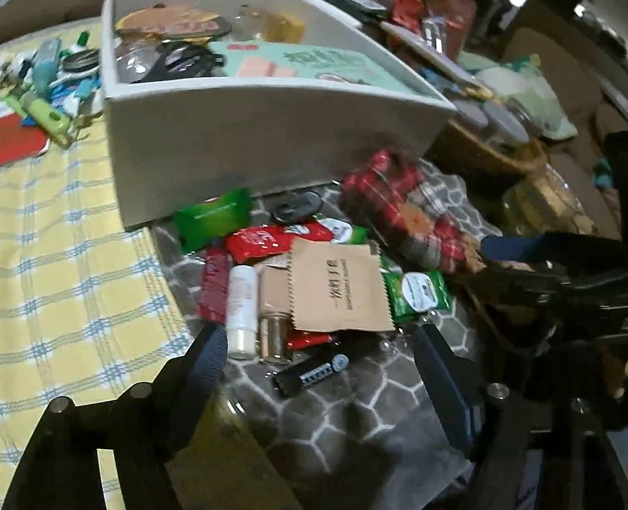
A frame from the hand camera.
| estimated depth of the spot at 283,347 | 0.173 m. |
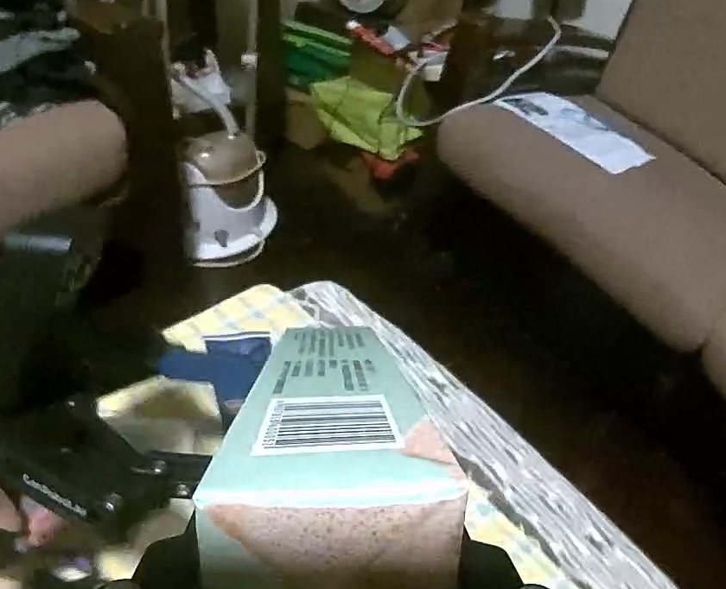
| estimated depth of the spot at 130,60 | 0.724 m. |
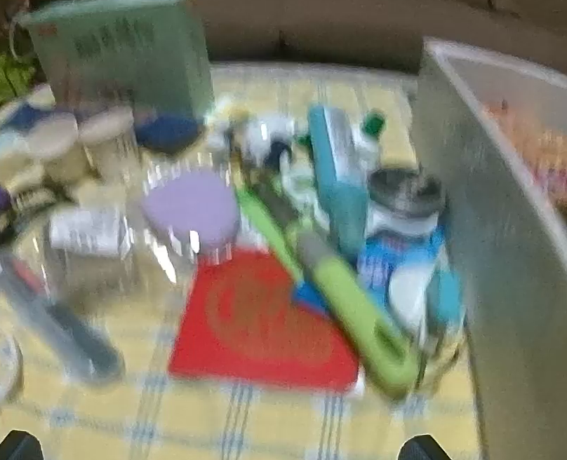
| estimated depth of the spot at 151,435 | 0.180 m. |
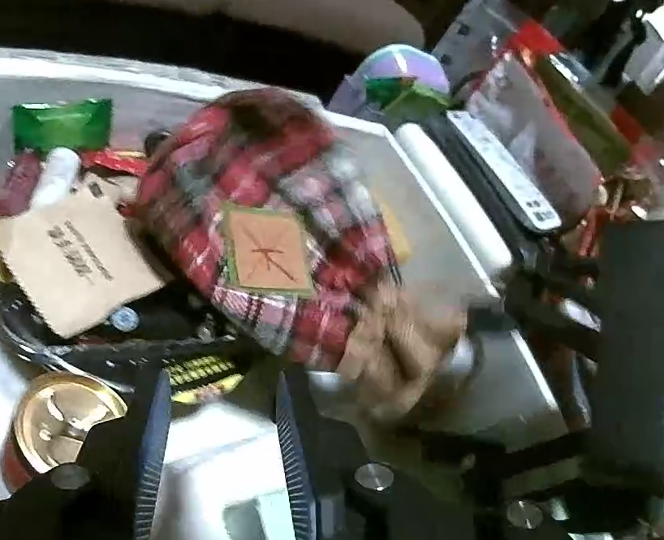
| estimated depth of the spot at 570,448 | 0.188 m. |
